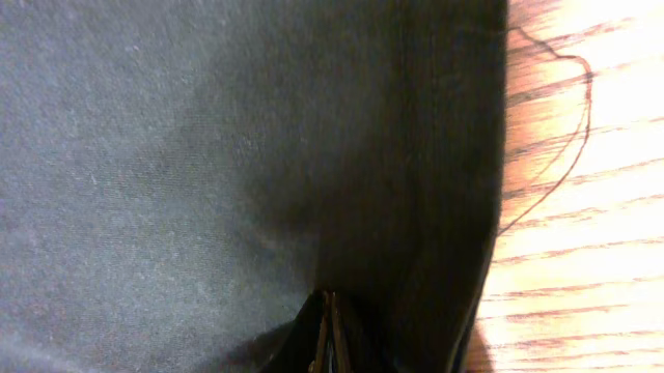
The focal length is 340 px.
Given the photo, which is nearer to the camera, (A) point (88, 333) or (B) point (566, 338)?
(B) point (566, 338)

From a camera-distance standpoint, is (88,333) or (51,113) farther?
(88,333)

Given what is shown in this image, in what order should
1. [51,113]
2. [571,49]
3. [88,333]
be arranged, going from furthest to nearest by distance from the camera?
[88,333]
[51,113]
[571,49]

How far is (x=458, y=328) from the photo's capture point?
8.8 centimetres

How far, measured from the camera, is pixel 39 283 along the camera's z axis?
112 mm

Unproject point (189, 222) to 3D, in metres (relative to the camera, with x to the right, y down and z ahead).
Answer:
(-0.039, 0.010, 0.094)

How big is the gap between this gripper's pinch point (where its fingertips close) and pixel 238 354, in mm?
40

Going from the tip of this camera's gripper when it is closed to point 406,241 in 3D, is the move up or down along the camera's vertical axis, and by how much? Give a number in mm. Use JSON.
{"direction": "up", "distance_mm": 21}

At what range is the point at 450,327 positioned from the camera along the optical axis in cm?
8.8

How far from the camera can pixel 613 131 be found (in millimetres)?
71

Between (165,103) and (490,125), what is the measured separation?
2.96 inches

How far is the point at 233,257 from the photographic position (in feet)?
0.313

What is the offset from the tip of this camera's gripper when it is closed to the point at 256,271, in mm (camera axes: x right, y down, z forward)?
(-20, -10, 1)

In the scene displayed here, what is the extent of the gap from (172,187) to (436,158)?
0.068 m

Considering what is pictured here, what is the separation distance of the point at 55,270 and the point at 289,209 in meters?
0.085

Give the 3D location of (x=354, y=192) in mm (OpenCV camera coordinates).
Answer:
(6, 2, 82)

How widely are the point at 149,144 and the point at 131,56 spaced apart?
0.021 meters

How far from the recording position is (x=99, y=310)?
4.46 inches

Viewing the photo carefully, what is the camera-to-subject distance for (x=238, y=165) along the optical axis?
0.085 metres

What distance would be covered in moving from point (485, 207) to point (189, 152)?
0.241 feet

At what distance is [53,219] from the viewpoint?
10.1 cm

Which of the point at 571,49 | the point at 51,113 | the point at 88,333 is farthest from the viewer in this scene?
the point at 88,333

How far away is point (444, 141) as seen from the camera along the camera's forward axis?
7.5 centimetres

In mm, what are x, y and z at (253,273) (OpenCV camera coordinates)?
(-22, 25, 96)

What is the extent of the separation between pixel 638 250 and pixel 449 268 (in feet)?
0.142

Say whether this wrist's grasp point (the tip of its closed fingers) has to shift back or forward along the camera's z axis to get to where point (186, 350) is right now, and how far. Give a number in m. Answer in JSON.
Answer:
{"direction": "forward", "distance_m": 0.020}
